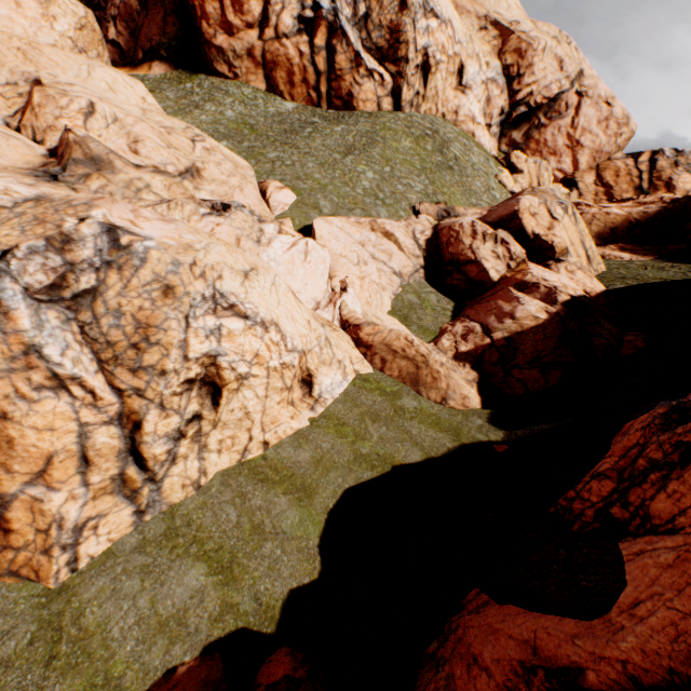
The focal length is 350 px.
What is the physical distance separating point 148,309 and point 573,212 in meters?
30.0

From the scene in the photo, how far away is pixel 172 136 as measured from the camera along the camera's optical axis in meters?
22.9

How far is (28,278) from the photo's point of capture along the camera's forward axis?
8.73 metres

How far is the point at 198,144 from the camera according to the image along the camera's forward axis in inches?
937

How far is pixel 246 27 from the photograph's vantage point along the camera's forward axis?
37688mm

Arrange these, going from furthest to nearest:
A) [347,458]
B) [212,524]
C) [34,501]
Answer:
1. [347,458]
2. [212,524]
3. [34,501]

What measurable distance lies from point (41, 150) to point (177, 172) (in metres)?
6.45

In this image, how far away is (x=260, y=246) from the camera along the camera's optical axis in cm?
1639

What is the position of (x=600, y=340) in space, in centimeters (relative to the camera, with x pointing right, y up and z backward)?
(1311, 25, -1773)

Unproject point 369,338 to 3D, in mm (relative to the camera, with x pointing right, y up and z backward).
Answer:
(1234, 356, -17547)

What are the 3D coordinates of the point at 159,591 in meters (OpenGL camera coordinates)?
(-4.96, -6.54, -9.20)

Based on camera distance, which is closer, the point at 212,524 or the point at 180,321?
the point at 180,321

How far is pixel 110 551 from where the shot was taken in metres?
9.79

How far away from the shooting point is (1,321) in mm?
8117

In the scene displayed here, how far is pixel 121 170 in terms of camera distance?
686 inches

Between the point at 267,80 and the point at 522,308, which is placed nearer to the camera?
the point at 522,308

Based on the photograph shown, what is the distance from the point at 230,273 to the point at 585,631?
12382mm

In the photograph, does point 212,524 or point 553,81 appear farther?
point 553,81

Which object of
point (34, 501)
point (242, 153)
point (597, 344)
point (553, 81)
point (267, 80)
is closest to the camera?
point (34, 501)

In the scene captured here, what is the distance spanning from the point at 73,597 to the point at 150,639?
7.80 feet

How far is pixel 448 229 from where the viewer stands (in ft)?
80.8

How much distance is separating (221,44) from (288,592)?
1988 inches

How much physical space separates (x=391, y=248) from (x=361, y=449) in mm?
15576
